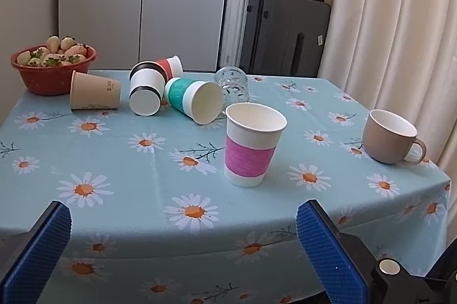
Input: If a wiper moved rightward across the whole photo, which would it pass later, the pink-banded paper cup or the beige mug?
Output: The beige mug.
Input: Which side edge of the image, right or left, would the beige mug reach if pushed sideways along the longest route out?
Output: Left.
